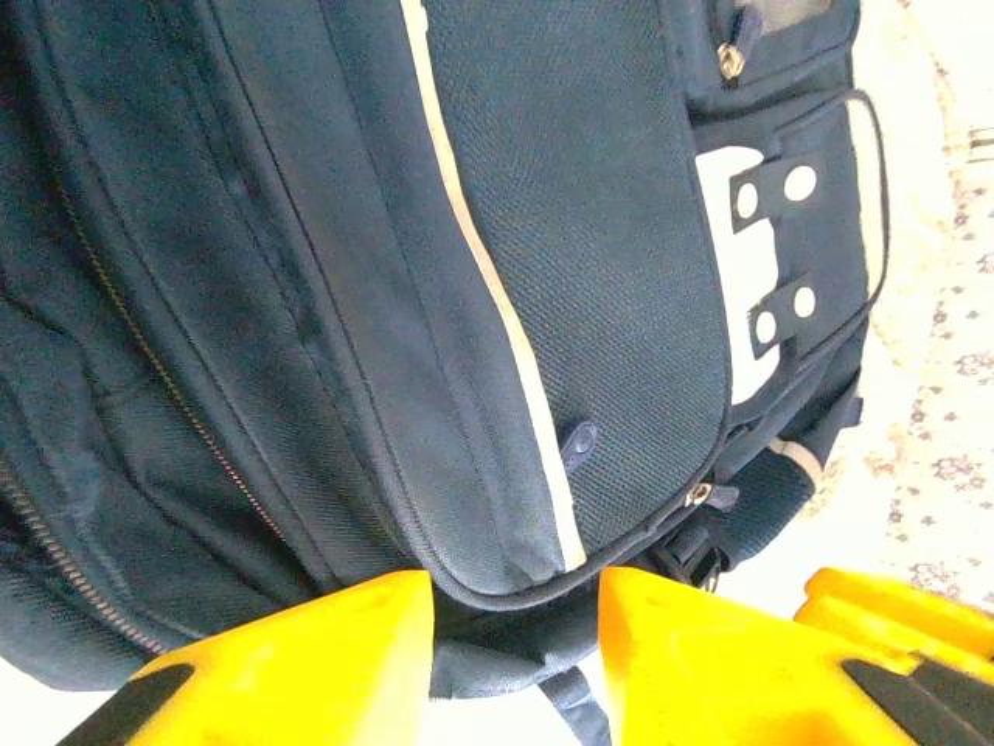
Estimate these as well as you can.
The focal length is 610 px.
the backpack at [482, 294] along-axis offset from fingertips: 9.2cm.
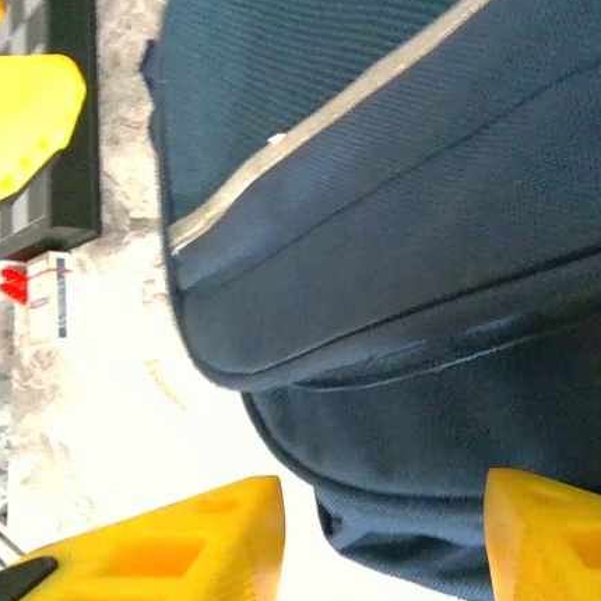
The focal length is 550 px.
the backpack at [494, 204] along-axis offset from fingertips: 3.1cm.
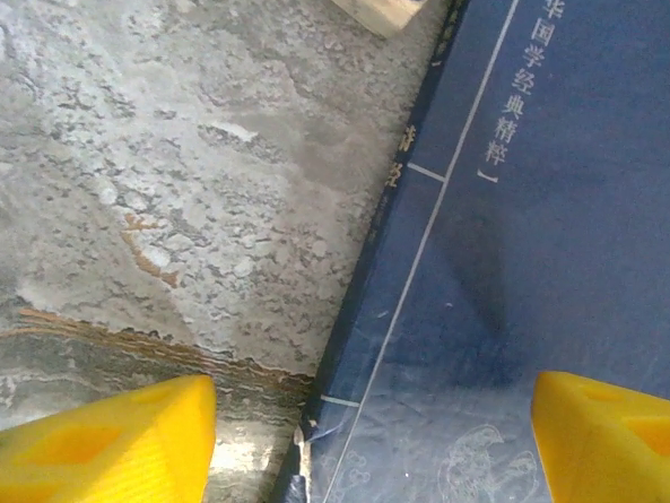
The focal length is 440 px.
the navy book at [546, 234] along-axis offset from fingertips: 2.2cm.
